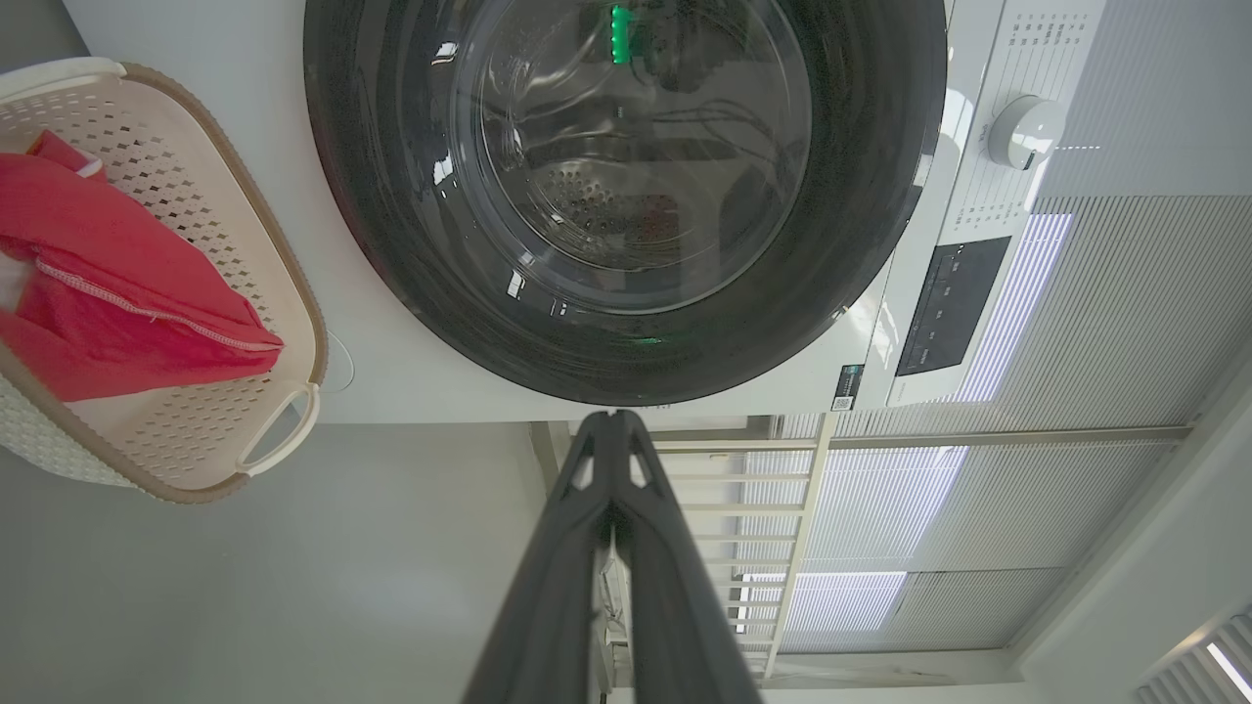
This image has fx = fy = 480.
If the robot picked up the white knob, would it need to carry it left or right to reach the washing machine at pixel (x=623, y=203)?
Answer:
left
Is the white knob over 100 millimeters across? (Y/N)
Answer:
N
